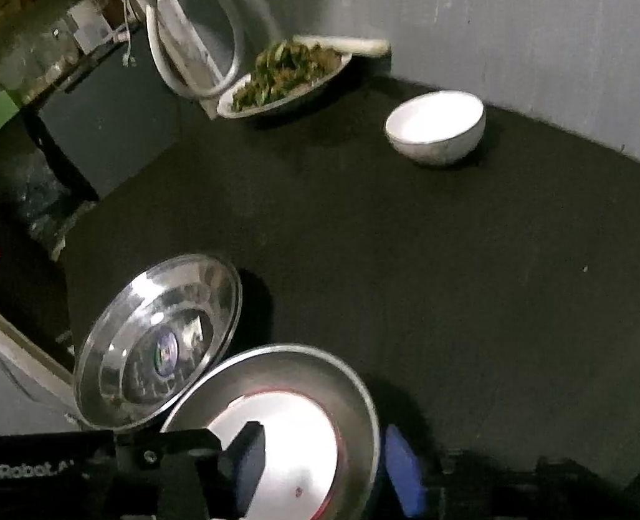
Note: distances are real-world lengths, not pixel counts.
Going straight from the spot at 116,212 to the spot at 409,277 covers 45.7 centimeters.
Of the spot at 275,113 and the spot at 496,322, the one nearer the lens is the spot at 496,322.
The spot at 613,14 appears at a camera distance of 24.8 centimeters.
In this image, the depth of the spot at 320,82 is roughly 53.5 centimeters.
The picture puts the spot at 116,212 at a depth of 60.9 centimeters.
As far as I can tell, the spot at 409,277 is 31.7 centimeters from the camera.
